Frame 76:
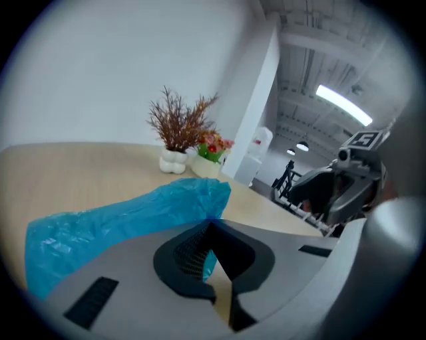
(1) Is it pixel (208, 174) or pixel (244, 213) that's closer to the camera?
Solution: Pixel (244, 213)
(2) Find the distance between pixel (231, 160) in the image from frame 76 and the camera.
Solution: 102.4 cm
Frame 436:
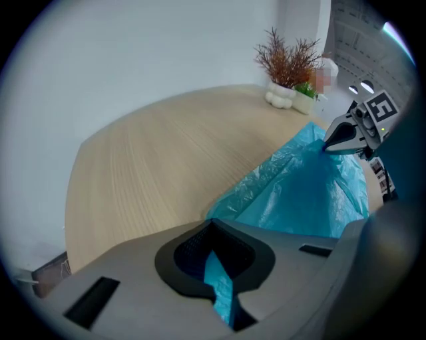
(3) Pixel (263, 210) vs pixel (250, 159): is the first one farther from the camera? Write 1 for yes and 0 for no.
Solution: 0
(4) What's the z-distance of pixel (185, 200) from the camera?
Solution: 14.5 cm
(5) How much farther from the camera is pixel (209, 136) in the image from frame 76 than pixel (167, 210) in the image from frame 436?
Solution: 18.1 cm
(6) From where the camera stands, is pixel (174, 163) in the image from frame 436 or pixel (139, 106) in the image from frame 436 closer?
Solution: Pixel (174, 163) in the image from frame 436
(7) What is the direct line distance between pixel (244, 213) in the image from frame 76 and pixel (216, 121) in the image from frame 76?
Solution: 87.2 cm
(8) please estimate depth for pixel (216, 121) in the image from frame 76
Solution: 92.0 cm
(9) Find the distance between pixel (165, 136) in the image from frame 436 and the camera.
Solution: 23.3 cm
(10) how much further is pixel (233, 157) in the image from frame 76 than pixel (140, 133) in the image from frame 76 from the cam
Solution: 57.4 cm
